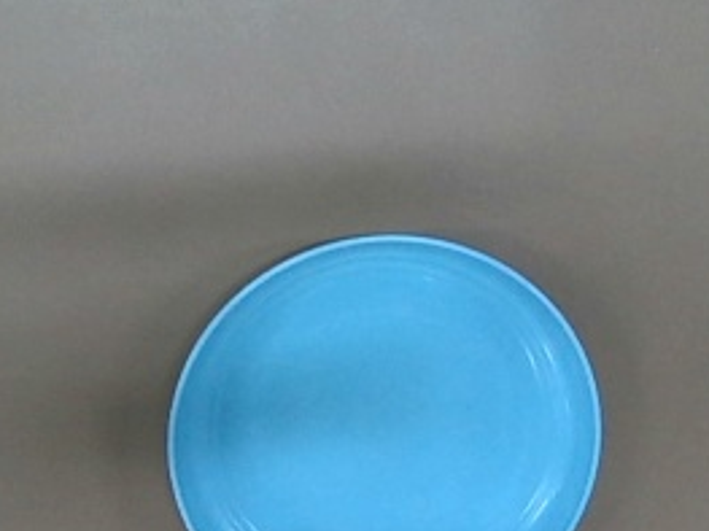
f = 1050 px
Prompt: Estimate the distance between the camera and the surface at (119,14).
Response: 44.4 centimetres

Prompt: Straight-line distance, the surface at (518,49) to the surface at (119,14)?
Response: 17.4 centimetres

Prompt: I want to know how far the surface at (518,49) is from the camera.
Response: 46.7 centimetres

Prompt: what is distance of the surface at (602,52) to the camera
Response: 47.1 centimetres

Prompt: Looking at this photo, what's the depth of the surface at (87,55)?
Response: 44.6 centimetres

Prompt: What's the range from the camera to the surface at (351,122)?
Response: 46.6 centimetres

Prompt: For this image, determine the depth of the surface at (270,87).
Response: 45.8 centimetres

Prompt: camera to the surface at (211,311) distance pls
Response: 47.7 centimetres

